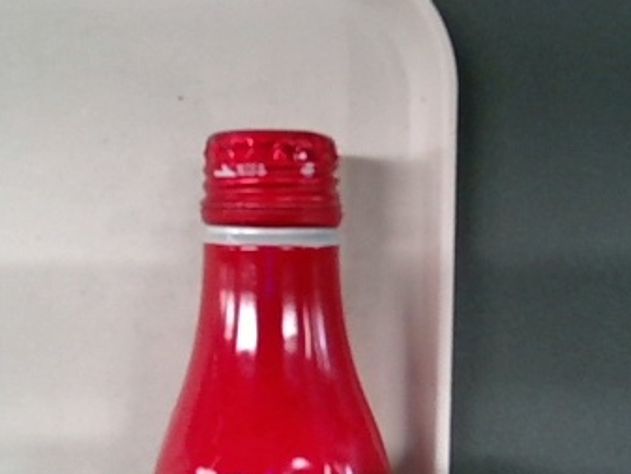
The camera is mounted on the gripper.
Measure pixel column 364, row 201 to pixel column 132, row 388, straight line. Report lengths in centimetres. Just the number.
7.3

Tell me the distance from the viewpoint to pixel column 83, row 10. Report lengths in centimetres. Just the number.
17.6

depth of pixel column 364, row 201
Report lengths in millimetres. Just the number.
176

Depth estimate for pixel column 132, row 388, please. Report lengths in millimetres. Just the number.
177

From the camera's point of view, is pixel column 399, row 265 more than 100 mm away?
Yep.

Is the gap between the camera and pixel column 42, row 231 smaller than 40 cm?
Yep.

